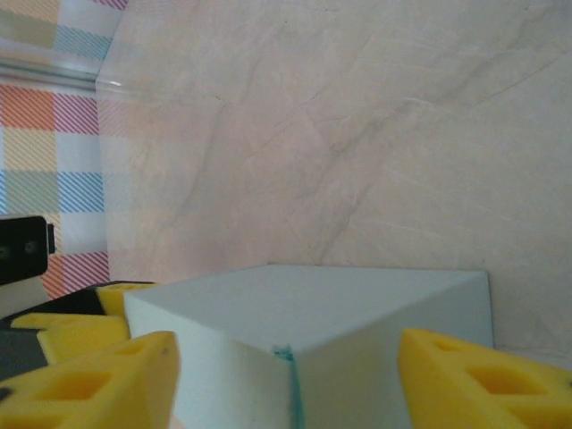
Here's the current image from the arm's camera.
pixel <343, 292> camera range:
14 cm
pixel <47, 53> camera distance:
67 cm
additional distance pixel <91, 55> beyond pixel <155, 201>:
24 cm
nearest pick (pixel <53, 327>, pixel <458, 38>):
pixel <458, 38>
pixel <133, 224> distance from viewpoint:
55 cm
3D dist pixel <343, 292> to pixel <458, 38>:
12 cm
